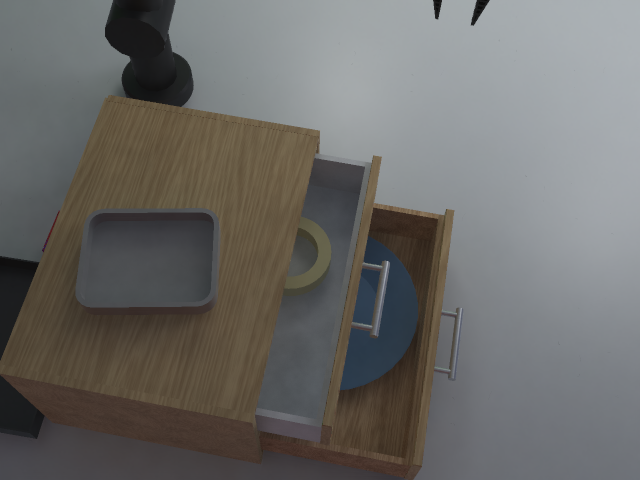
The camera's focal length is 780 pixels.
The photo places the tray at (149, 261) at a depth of 0.96 meters.
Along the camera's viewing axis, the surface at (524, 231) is 1.24 meters out.
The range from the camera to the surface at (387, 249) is 1.18 meters.
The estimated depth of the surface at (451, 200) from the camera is 1.26 meters.
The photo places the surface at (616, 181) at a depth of 1.29 meters.
